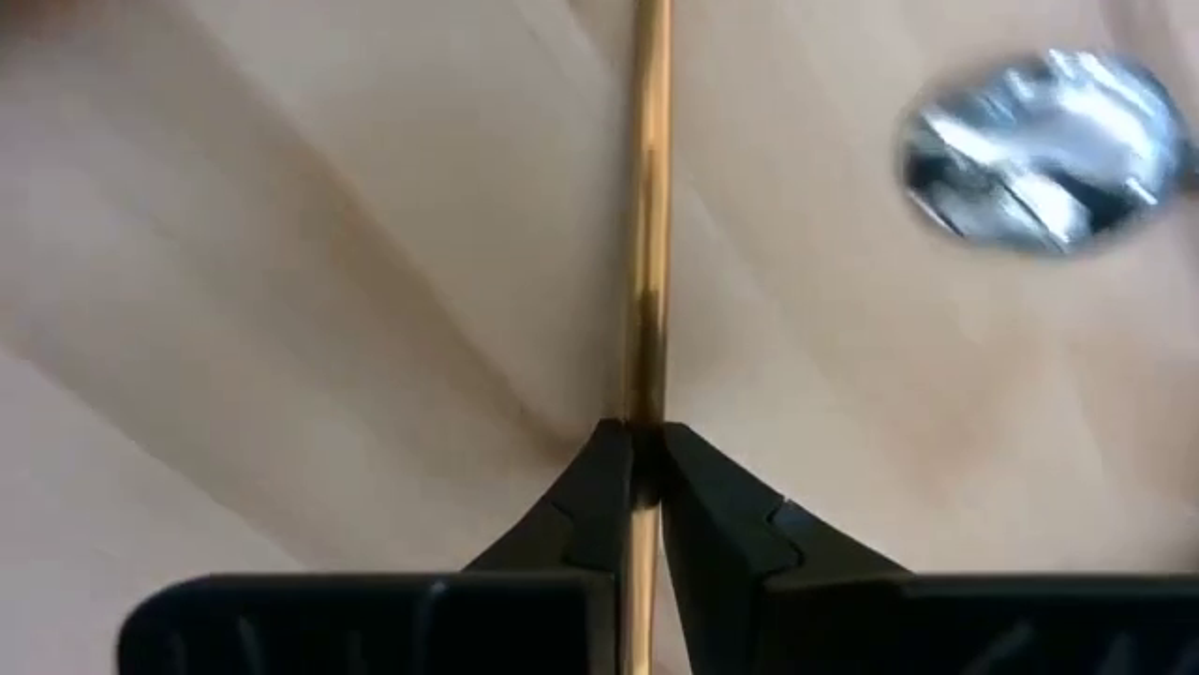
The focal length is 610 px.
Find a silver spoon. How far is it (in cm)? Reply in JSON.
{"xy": [1046, 158], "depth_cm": 11.0}
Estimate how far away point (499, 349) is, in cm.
10.0
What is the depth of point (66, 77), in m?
0.077
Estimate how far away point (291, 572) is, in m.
0.101
